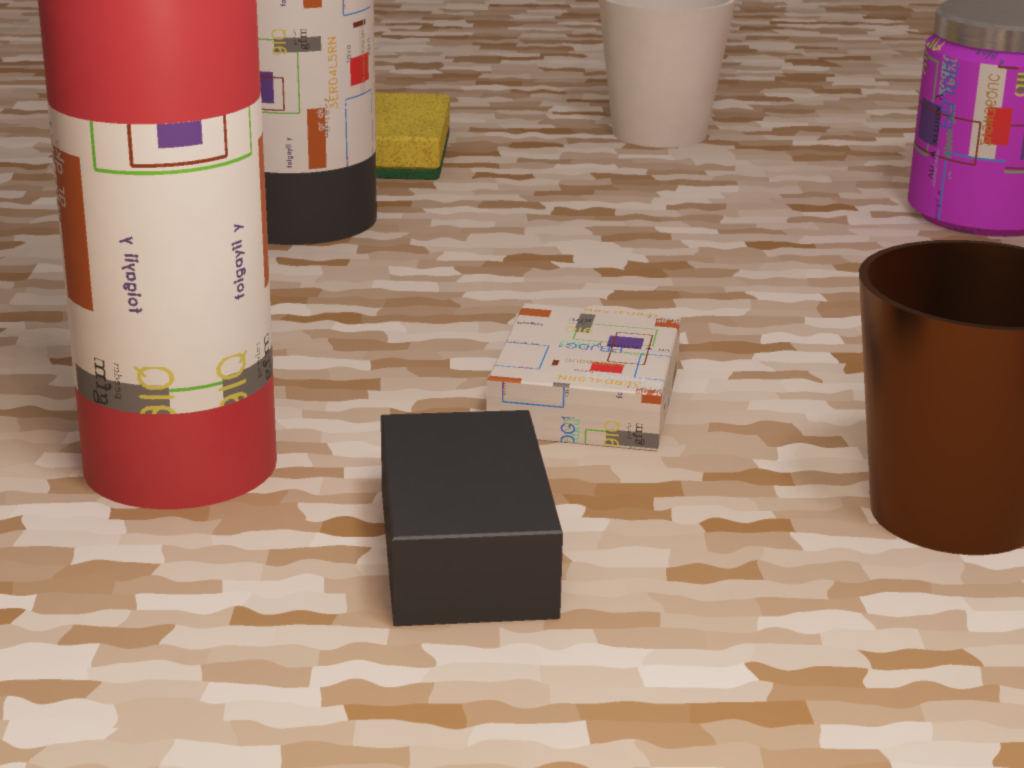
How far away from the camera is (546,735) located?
1.750 feet

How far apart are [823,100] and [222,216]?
2.249 ft

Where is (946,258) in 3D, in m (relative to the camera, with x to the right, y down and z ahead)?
(0.167, -0.048, 0.668)

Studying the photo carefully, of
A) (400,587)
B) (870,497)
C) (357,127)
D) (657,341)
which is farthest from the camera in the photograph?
(357,127)

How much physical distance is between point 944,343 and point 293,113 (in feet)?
1.373

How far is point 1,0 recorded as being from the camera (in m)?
1.463

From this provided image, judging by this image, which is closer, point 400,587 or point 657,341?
point 400,587

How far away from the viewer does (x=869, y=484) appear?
2.178ft

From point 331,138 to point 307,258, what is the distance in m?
0.064

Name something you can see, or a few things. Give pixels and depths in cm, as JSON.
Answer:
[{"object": "box", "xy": [589, 374], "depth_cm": 71.7}]

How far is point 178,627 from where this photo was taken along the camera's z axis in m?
0.585

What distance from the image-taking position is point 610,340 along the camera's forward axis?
0.750 m

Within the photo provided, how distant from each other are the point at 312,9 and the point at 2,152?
29.0cm

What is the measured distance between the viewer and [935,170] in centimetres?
95.8

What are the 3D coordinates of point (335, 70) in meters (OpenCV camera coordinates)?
(-0.091, -0.162, 0.898)

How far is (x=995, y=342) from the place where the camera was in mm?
590

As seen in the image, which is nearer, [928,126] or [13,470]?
[13,470]

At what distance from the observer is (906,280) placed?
0.665 meters
